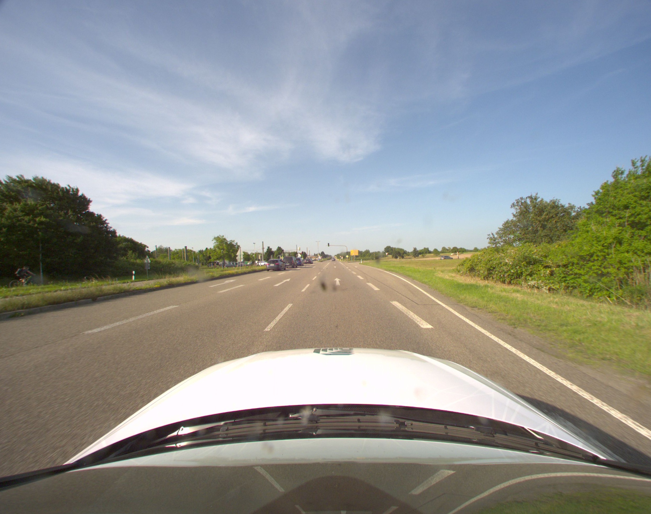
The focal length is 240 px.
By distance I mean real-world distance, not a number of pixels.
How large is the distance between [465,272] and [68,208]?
3726cm

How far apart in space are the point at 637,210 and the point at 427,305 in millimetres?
7125

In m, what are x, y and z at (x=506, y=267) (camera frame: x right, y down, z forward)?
(8.83, 0.59, 12.19)

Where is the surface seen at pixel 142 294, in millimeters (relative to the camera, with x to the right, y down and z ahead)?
(-8420, 1716, 10915)

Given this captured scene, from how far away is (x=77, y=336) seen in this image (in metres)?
4.87

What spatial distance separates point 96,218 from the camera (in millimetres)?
26156

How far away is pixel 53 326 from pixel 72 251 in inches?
1021

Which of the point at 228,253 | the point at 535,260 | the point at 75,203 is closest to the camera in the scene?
the point at 535,260

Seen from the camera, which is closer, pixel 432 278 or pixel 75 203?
pixel 432 278

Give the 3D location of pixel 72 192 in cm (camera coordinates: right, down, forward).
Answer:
(-2843, -688, 2692)

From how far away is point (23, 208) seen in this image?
21.6m

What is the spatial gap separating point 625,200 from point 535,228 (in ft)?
52.3

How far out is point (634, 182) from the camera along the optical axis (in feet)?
24.5

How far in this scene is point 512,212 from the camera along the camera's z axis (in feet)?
71.8

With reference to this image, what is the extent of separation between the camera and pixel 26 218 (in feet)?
71.2

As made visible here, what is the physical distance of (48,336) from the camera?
4.86 m

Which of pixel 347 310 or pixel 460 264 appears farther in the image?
pixel 460 264

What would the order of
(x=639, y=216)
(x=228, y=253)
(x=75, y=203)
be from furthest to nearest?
1. (x=228, y=253)
2. (x=75, y=203)
3. (x=639, y=216)

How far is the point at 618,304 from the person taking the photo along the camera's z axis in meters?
7.19

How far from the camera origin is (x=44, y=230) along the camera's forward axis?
22.0 metres

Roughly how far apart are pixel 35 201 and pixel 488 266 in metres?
38.6

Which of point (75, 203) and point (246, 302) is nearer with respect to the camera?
point (246, 302)

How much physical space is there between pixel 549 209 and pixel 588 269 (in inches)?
608
